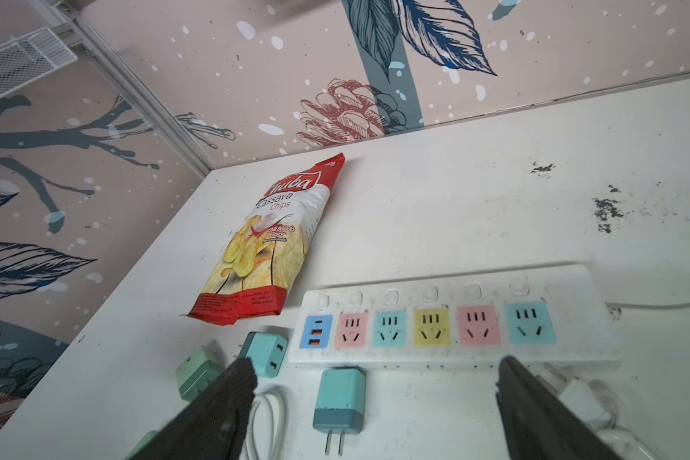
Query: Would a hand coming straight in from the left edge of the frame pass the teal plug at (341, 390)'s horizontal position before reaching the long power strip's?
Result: yes
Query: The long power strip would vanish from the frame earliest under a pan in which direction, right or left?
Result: left
